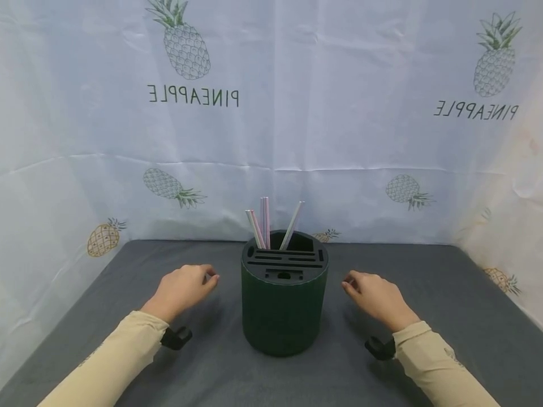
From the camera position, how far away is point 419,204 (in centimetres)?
70.7

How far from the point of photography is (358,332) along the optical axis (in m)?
0.53

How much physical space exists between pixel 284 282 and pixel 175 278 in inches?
7.78

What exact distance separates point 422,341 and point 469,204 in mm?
502

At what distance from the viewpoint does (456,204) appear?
691 millimetres

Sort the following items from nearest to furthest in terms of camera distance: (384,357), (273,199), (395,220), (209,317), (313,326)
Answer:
(384,357) < (313,326) < (209,317) < (273,199) < (395,220)

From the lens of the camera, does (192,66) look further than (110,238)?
No

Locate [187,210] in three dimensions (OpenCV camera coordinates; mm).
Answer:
(-219, 19, 697)

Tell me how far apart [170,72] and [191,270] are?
42.4 centimetres

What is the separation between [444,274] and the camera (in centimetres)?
67.2

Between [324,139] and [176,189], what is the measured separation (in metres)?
0.38

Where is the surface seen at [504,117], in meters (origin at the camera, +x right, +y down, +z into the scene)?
(0.521, -0.216, 0.552)

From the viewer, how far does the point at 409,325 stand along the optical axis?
1.282 feet

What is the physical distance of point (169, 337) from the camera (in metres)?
0.42

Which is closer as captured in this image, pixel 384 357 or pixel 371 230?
pixel 384 357

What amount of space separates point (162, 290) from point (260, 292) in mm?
161

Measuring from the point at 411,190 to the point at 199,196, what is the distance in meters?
0.56

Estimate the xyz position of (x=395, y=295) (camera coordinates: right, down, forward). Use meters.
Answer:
(0.217, 0.178, 0.444)

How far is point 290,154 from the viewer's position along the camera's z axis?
58.0cm

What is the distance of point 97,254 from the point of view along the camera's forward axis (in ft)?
2.52

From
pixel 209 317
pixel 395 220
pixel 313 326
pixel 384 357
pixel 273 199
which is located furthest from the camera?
pixel 395 220

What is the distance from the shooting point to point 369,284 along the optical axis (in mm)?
463

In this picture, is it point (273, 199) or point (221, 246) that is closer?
point (273, 199)
